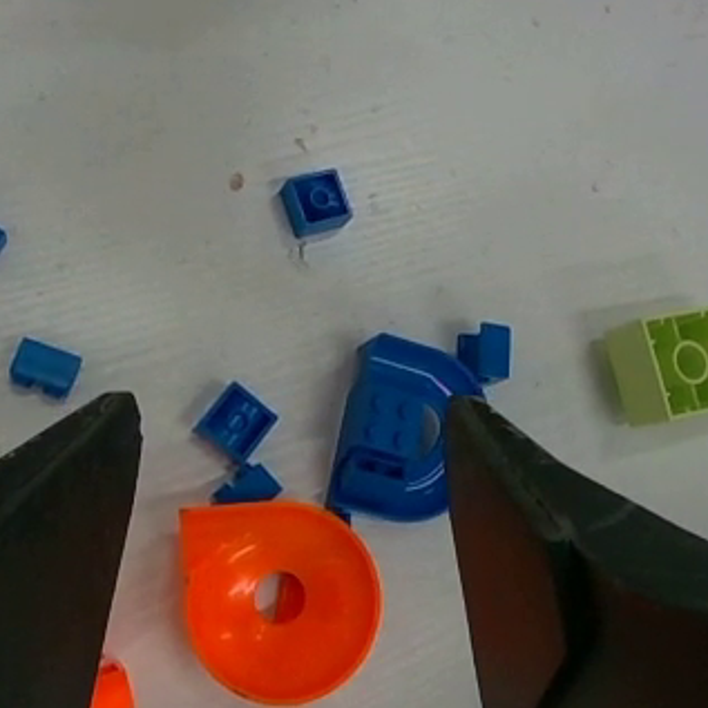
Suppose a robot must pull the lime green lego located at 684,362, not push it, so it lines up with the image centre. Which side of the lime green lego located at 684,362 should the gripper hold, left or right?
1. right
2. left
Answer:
2. left
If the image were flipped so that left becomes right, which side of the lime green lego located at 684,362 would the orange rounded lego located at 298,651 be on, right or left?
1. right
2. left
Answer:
1. right
